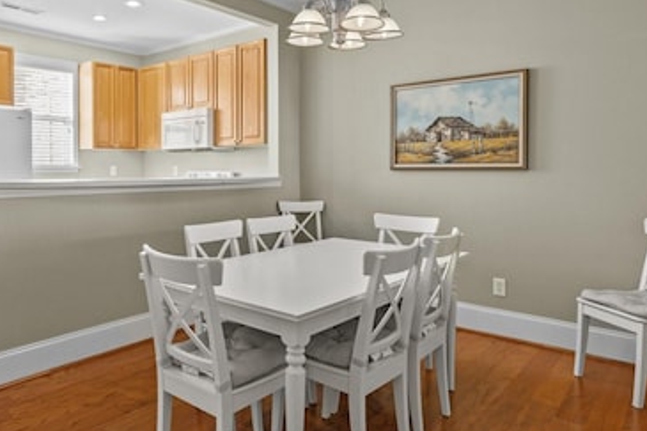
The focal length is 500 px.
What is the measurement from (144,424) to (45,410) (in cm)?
55

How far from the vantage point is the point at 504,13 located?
357 centimetres

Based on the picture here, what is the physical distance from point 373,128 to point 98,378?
2788mm

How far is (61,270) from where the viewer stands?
113 inches

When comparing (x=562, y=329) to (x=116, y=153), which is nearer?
(x=562, y=329)

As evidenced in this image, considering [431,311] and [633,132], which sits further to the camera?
[633,132]

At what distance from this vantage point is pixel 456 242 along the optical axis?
273cm

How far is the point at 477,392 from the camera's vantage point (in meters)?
2.91

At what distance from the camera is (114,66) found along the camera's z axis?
18.0 ft

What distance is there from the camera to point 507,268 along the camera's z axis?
3.75 meters

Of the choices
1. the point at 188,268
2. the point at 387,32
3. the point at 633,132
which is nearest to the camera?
the point at 188,268

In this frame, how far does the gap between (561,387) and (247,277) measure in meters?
1.91

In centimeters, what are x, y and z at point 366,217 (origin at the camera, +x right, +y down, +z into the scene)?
(33, 0, 434)

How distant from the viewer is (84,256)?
2.99 metres

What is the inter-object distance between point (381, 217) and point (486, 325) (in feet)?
3.75

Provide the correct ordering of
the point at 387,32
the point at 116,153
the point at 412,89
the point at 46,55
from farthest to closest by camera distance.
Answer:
the point at 116,153 → the point at 46,55 → the point at 412,89 → the point at 387,32

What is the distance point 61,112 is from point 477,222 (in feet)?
14.9

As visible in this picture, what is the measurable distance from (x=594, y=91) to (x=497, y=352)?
1.76 m

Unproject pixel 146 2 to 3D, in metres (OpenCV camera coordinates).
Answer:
(-1.60, -1.92, 4.16)

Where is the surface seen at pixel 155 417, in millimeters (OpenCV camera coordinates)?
(-826, 974, 2386)

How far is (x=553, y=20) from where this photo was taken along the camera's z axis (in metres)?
3.42

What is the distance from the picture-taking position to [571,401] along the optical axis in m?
2.85
